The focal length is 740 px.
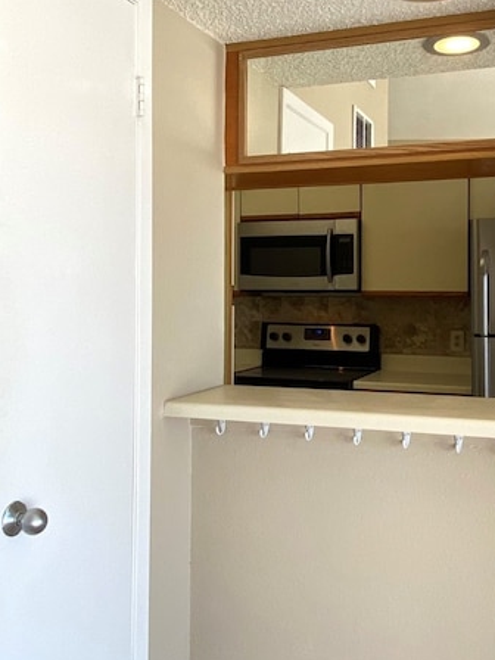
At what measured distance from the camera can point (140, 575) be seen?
1.77 m

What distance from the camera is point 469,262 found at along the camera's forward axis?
3.66m

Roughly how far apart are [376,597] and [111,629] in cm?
63

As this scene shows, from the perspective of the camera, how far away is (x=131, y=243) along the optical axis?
1.67 meters

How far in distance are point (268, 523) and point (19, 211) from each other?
1.04 metres

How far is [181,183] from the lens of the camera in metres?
1.86

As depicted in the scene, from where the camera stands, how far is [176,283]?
1.87 meters

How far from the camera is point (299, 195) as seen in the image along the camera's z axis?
13.0ft

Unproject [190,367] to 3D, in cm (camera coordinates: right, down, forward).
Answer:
(-14, 9, 195)

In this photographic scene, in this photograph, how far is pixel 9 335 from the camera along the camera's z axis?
1330 millimetres

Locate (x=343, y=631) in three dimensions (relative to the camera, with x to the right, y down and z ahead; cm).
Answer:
(24, 75, 187)

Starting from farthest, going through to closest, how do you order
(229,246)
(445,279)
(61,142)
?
(445,279), (229,246), (61,142)

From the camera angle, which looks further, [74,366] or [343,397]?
[343,397]

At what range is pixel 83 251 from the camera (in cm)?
150

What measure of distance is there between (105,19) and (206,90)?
437mm

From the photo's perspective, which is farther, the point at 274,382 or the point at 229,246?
the point at 274,382

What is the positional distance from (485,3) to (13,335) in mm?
1292

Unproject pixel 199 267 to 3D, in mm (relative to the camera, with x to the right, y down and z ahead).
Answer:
(-125, -170, 1976)

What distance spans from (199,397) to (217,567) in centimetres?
48

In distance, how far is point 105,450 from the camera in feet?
5.31

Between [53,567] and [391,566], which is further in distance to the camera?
[391,566]

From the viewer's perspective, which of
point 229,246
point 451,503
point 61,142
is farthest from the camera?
point 229,246

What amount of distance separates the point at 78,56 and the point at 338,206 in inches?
102
